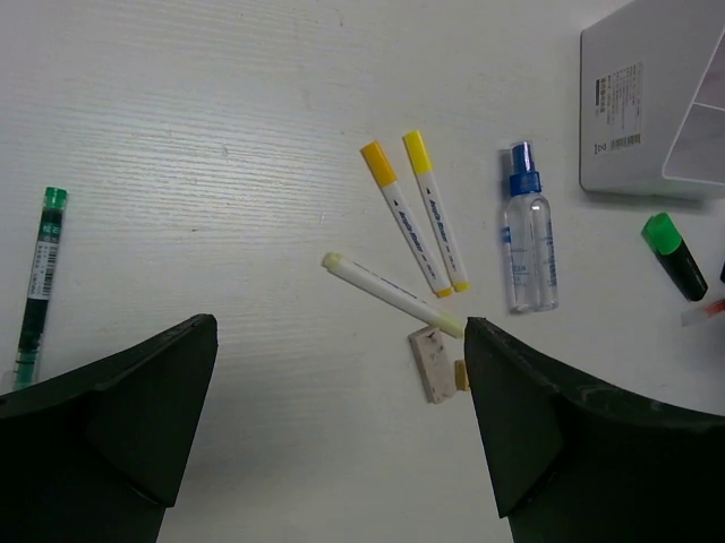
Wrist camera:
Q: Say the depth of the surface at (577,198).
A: It's about 388 mm away.
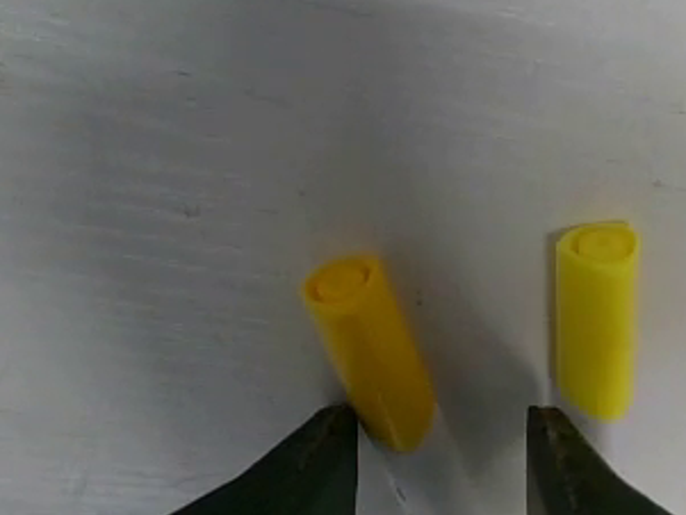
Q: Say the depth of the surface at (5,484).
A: It's about 154 mm away.
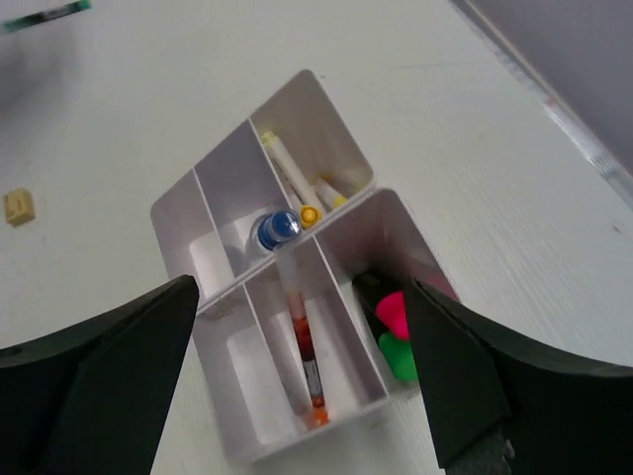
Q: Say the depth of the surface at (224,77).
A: It's about 427 mm away.
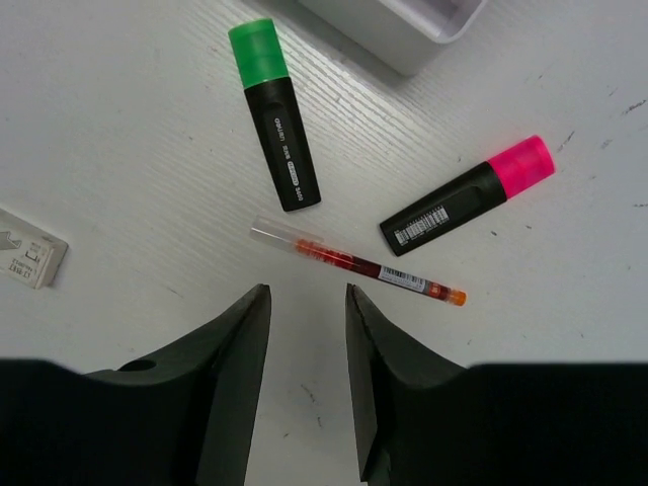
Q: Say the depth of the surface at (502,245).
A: It's about 251 mm away.
